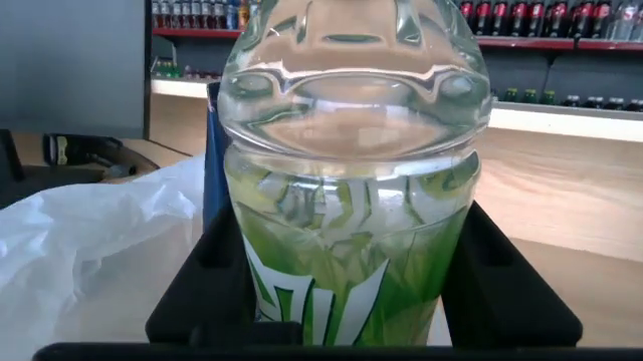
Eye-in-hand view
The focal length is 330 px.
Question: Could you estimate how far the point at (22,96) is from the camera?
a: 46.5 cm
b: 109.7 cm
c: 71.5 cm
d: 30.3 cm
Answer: a

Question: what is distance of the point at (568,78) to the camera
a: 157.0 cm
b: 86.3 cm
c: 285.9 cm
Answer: a

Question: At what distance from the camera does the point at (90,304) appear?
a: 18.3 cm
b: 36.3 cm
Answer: a

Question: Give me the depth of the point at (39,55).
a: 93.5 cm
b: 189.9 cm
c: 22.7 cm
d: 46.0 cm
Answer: d

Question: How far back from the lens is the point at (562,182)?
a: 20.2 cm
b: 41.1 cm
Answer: b

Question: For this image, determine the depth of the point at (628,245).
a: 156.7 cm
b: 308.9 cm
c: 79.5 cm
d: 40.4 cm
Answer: d

